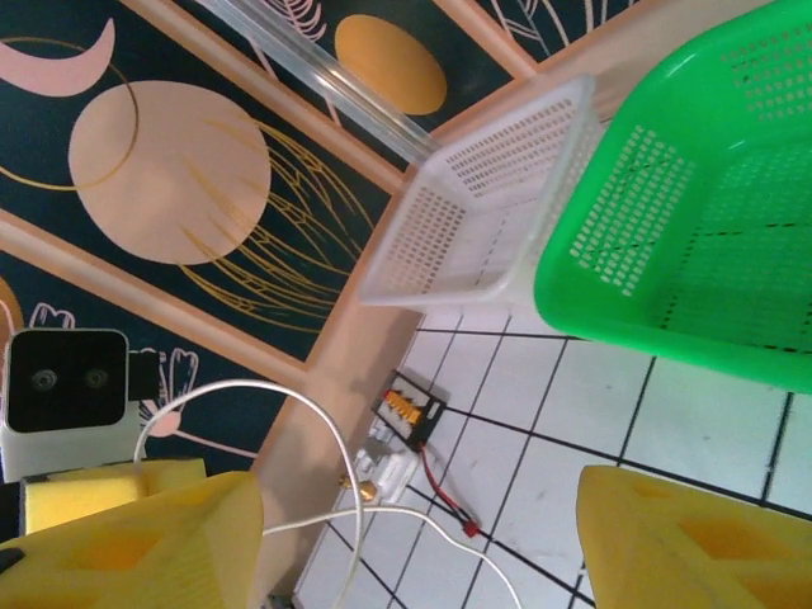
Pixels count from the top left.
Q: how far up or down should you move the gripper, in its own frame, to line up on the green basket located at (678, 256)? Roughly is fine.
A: Down 3 in
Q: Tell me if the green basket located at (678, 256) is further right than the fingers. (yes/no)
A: Yes
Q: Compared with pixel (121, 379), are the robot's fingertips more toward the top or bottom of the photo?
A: Bottom
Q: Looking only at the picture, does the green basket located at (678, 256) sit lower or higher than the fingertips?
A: Higher
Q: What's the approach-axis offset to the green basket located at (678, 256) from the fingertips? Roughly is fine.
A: Approximately 13 in
